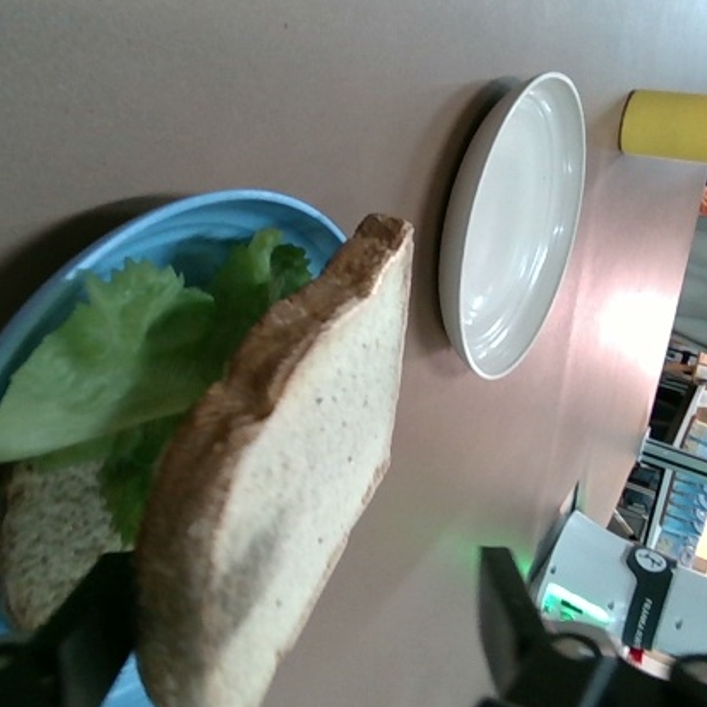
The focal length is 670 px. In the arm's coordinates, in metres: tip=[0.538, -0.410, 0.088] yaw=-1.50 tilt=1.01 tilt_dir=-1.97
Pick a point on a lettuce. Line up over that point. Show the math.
Lettuce: pixel (125, 356)
Going straight down, the gripper lands at: (287, 557)
Offset right in the image ≈ -0.003 m
Offset up in the image ≈ 0.045 m
Image right, in the arm's axes = (cos(yaw), sin(yaw)) = (cos(-1.50), sin(-1.50)) = (0.071, -0.997)
Image up, in the arm's axes = (-sin(yaw), cos(yaw)) = (0.997, 0.071)
Move = offset right × image right + offset up × image up = -0.003 × (0.071, -0.997) + 0.045 × (0.997, 0.071) = (0.045, 0.006) m
Goal = tip + move = (0.538, -0.410) + (0.045, 0.006) = (0.583, -0.404) m
Length of the move = √(0.045² + 0.006²) = 0.045 m
Lined up before moving (within 0.02 m)? 0.045 ≥ 0.02, so no
